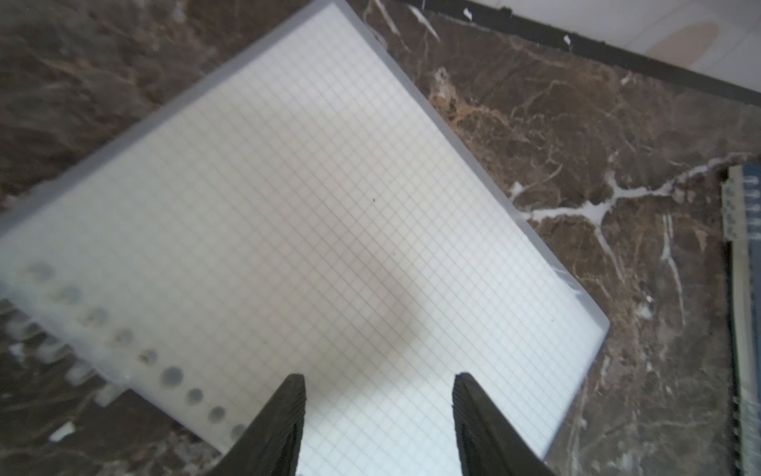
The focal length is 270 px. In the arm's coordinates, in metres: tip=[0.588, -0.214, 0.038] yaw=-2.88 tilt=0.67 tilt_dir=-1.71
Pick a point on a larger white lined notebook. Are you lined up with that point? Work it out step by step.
Larger white lined notebook: at (289, 229)
Where the gripper would land, going straight down: (365, 370)
Offset right in the picture ≈ -0.033 m
Offset up in the picture ≈ 0.055 m
Picture right, in the arm's axes = (cos(yaw), sin(yaw)) = (cos(-2.88), sin(-2.88)) = (-0.966, -0.259)
Picture up, in the arm's axes = (-sin(yaw), cos(yaw)) = (0.259, -0.966)
Move = offset right × picture right + offset up × picture up = -0.033 × (-0.966, -0.259) + 0.055 × (0.259, -0.966) = (0.046, -0.045) m
New position = tip + move = (0.588, -0.214) + (0.046, -0.045) = (0.634, -0.259) m
Length of the move = √(0.046² + (-0.045)²) = 0.064 m
Lined up (within 0.02 m)? 0.064 ≥ 0.02, so no
